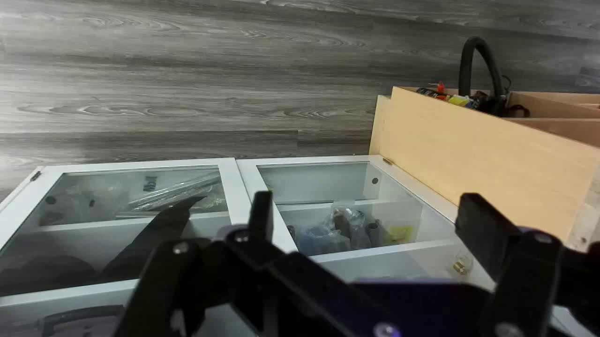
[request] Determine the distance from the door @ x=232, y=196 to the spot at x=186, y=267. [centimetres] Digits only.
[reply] 95.2
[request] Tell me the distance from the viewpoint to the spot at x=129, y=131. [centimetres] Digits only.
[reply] 122.3
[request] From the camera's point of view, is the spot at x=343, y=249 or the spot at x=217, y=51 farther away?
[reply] spot at x=217, y=51
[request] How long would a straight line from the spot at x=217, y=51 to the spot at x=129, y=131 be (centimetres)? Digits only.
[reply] 42.2
